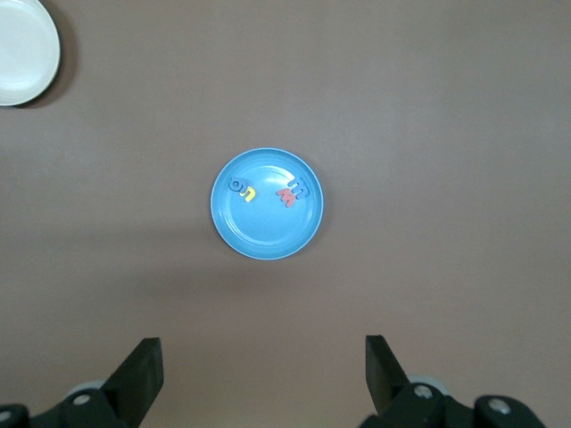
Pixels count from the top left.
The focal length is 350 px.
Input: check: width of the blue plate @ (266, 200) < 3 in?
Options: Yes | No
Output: No
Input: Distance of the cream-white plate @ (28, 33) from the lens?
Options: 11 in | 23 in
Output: 23 in
